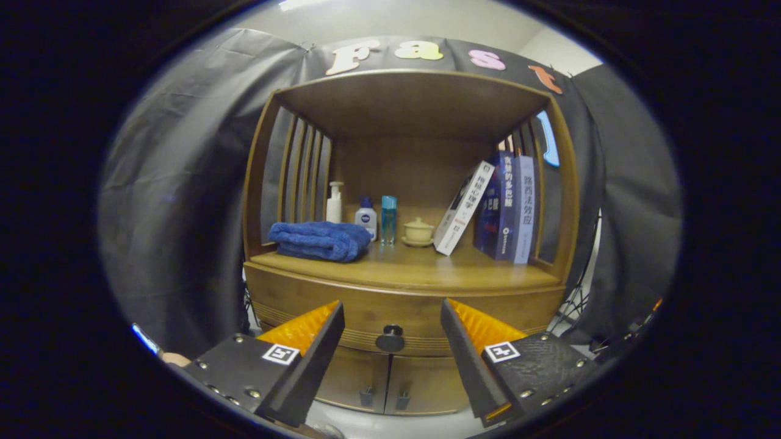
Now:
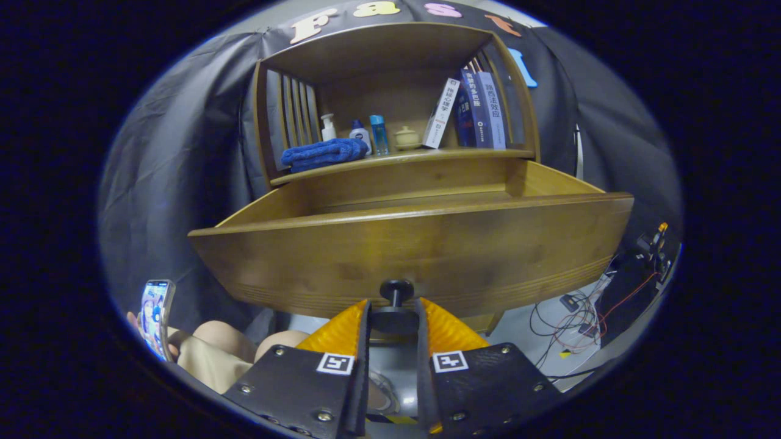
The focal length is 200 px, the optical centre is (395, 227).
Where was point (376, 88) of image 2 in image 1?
[398, 159]
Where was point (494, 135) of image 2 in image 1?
[518, 247]
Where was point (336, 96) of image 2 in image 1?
[353, 157]
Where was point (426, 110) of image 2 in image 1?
[447, 197]
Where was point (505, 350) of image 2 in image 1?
on the gripper
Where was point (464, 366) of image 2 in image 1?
on the gripper
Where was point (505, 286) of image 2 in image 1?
out of view
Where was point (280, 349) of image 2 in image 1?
on the gripper
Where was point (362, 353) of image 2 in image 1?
on the gripper
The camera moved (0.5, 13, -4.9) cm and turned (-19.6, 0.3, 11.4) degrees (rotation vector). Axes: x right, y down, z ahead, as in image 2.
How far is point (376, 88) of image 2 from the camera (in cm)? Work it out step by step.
Match in image 1: (398, 159)
Lens distortion: too large to triangulate
Estimated depth ≈ 52.8 cm
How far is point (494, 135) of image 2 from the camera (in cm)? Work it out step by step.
Match in image 1: (518, 247)
Lens distortion: too large to triangulate
Estimated depth ≈ 39.1 cm
